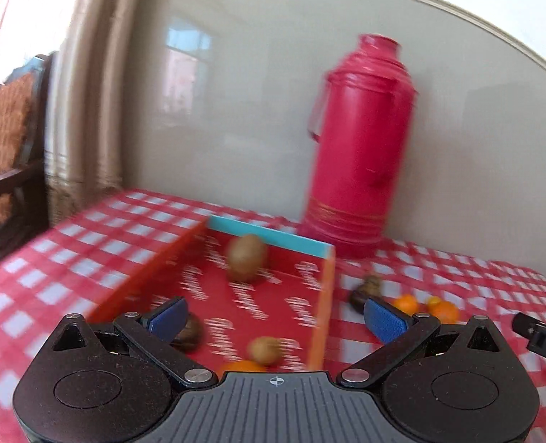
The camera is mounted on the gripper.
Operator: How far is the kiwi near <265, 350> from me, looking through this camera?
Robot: ~20.1 cm
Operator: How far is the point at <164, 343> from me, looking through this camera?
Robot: ~7.3 cm
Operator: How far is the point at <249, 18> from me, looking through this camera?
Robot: ~43.8 cm
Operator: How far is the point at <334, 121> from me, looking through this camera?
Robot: ~36.3 cm
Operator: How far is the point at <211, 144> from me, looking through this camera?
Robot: ~54.7 cm
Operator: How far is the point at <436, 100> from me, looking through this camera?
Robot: ~42.2 cm
